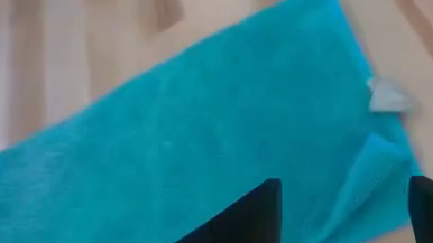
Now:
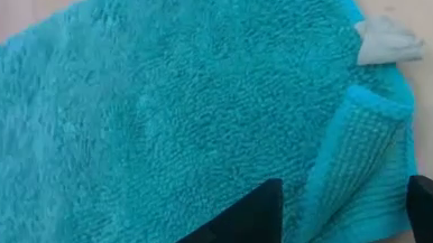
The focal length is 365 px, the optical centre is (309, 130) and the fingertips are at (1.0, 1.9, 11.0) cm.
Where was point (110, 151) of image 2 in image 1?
[194, 166]
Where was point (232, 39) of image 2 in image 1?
[283, 88]
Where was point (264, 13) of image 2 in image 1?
[305, 71]
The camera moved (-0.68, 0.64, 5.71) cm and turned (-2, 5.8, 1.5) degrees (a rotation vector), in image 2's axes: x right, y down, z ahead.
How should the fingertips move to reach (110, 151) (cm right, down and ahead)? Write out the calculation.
In image 1: (194, 166)
Lens distortion: small
Without the rotation = (194, 166) rotated by (2, -5.8, -1.5) degrees = (153, 158)
Parallax in x = 153 − 110 = 43 px
Pixels from centre = 153 − 309 = -156 px
Depth = (focal length × move right − pixels from centre × move ahead) ÷ parallax = (365 × (-0.68) − (-156) × 5.71) ÷ 43 = (-248.2 − (-890.76)) ÷ 43 = 642.56 ÷ 43 = 14.9 cm
Right of the camera = (x − centre x) × depth ÷ focal length = (110 − 309) × 14.9 ÷ 365 = -8.1 cm
Down from the camera = (y − centre y) × depth ÷ focal length = (151 − 130) × 14.9 ÷ 365 = 0.9 cm
Offset = (right, down, depth) − fingertips = (-8.1, 0.9, 14.9) − (1.0, 1.9, 11.0) = (-9.1, -1.0, 3.9) cm
Is that point where the fingertips would close? no
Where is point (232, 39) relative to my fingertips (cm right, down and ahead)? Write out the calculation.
In image 1: (283, 88)
Lens distortion: small
Without the rotation = (283, 88) rotated by (2, -5.8, -1.5) degrees = (244, 76)
Parallax in y = 76 − 39 = 37 px
Pixels from centre = 76 − 130 = -54 px
Depth = (focal length × move down − pixels from centre × move ahead) ÷ parallax = (365 × 0.64 − (-54) × 5.71) ÷ 37 = (233.6 − (-308.34)) ÷ 37 = 541.94 ÷ 37 = 14.6 cm
Right of the camera = (x − centre x) × depth ÷ focal length = (232 − 309) × 14.6 ÷ 365 = -3.1 cm
Down from the camera = (y − centre y) × depth ÷ focal length = (39 − 130) × 14.6 ÷ 365 = -3.6 cm
Offset = (right, down, depth) − fingertips = (-3.1, -3.6, 14.6) − (1.0, 1.9, 11.0) = (-4.1, -5.5, 3.6) cm
Is that point where the fingertips would close? no
